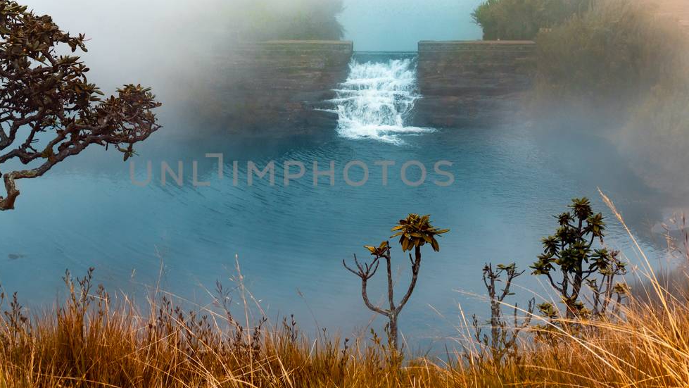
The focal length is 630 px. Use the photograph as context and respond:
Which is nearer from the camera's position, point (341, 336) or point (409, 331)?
point (341, 336)

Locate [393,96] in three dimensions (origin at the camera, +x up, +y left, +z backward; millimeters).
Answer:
(4209, -2042, -27242)

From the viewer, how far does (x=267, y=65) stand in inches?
1167

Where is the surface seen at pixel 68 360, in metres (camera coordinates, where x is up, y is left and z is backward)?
(-0.85, 1.41, -3.13)

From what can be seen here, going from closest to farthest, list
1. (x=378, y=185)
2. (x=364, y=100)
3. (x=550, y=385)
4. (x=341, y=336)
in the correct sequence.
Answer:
1. (x=550, y=385)
2. (x=341, y=336)
3. (x=378, y=185)
4. (x=364, y=100)

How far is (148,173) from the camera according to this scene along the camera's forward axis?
2350 centimetres

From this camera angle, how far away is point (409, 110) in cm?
2701

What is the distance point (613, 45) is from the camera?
23.4m

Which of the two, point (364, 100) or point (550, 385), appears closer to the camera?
point (550, 385)

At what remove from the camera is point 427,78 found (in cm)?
2779

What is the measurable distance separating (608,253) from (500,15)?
24.0 m

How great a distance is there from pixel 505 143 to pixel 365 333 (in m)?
23.0

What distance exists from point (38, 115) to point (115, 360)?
4256mm

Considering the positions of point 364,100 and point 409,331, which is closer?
point 409,331

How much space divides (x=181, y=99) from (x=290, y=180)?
949cm

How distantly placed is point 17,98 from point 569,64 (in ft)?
73.8

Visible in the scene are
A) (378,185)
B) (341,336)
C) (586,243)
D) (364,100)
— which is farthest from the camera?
(364,100)

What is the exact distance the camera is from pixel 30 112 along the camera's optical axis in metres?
6.58

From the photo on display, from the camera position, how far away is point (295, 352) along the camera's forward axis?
10.7 ft

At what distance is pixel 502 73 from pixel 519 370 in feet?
86.2

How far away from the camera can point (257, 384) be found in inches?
115

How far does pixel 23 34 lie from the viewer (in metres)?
5.68

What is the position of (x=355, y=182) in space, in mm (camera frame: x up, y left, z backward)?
(388, -333, -21021)
